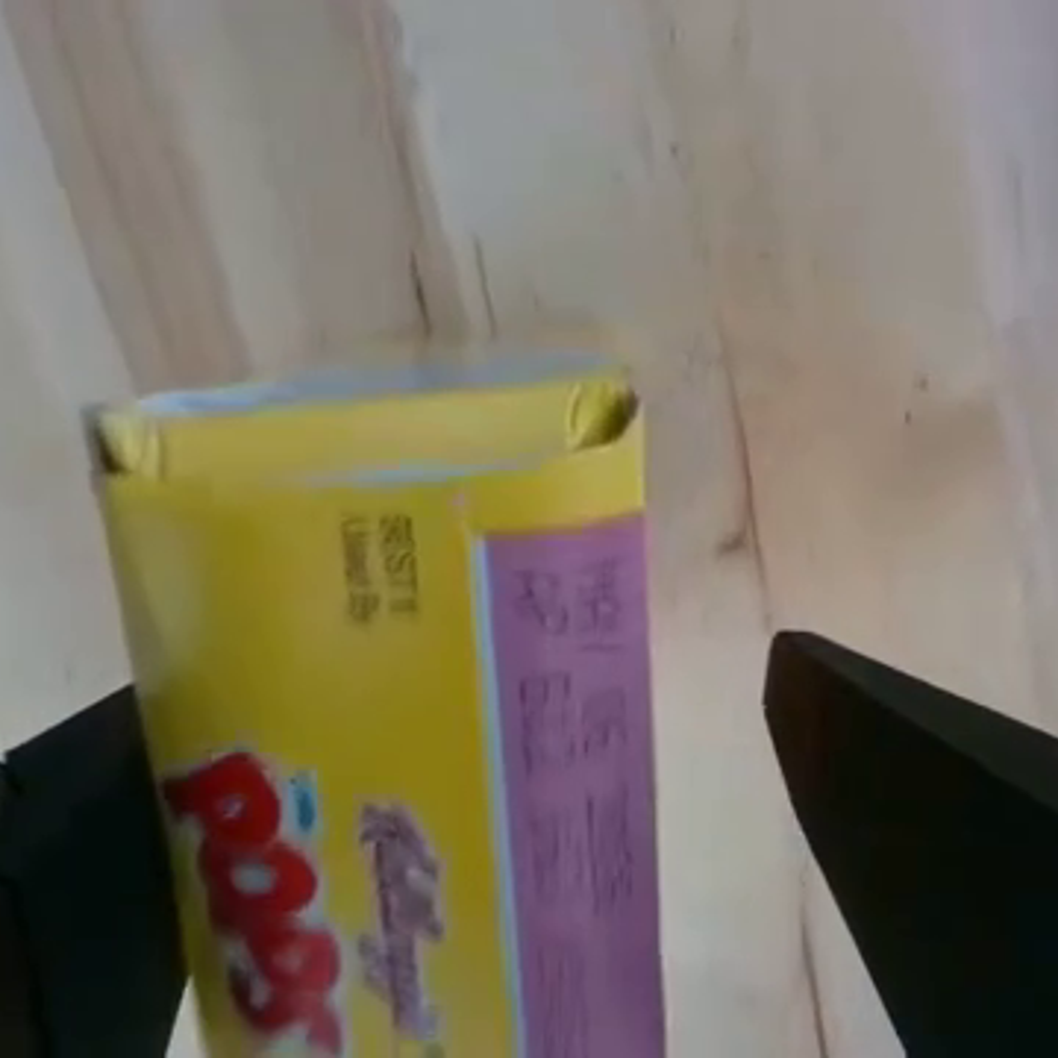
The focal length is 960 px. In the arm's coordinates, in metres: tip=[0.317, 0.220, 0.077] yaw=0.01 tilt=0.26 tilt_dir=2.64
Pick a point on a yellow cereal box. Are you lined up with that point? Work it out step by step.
Yellow cereal box: at (386, 733)
Going straight down, the gripper lands at: (534, 690)
Gap right in the picture ≈ -0.004 m
Gap up in the picture ≈ 0.016 m (measured parallel to the ground, though from here the point appears below the landing spot)
Picture right, in the arm's axes = (cos(yaw), sin(yaw)) = (cos(0.01), sin(0.01)) = (1.000, 0.010)
Picture up, in the arm's axes = (-sin(yaw), cos(yaw)) = (-0.010, 1.000)
Move = gap right × picture right + gap up × picture up = -0.004 × (1.000, 0.010) + 0.016 × (-0.010, 1.000) = (-0.004, 0.016) m
Target = tip + move = (0.317, 0.220) + (-0.004, 0.016) = (0.313, 0.236) m
Distance to move = √((-0.004)² + 0.016²) = 0.016 m
Lined up (within 0.02 m)? 0.016 < 0.02, so yes
